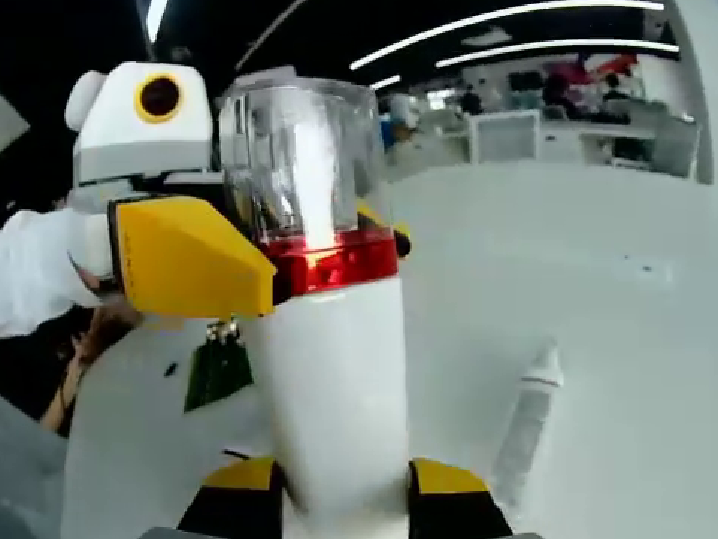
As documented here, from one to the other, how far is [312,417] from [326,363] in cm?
1.6

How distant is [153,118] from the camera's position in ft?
0.381

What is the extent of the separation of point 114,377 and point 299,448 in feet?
1.567

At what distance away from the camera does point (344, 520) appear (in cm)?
7.4

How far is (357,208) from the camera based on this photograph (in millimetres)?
75

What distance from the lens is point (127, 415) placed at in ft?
0.856

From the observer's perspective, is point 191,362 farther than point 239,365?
Yes

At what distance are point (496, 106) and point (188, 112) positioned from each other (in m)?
4.300

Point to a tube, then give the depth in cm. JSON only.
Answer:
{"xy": [523, 423], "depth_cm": 12.5}

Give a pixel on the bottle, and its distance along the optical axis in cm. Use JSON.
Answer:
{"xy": [327, 377], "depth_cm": 7.1}

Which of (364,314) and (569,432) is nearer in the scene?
(364,314)

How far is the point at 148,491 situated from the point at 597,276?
44.6 centimetres

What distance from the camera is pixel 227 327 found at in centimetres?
38.1

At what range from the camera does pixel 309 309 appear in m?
0.069

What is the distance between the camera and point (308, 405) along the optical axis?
0.236 ft

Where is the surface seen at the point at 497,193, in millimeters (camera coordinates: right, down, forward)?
(272, -157, 572)

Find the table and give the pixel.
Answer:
[687,377]

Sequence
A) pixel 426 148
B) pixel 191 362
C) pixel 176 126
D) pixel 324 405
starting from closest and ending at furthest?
pixel 324 405 < pixel 176 126 < pixel 191 362 < pixel 426 148

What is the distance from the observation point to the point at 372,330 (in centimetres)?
7.4

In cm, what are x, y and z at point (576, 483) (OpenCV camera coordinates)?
(11.4, 10.2, 10.4)
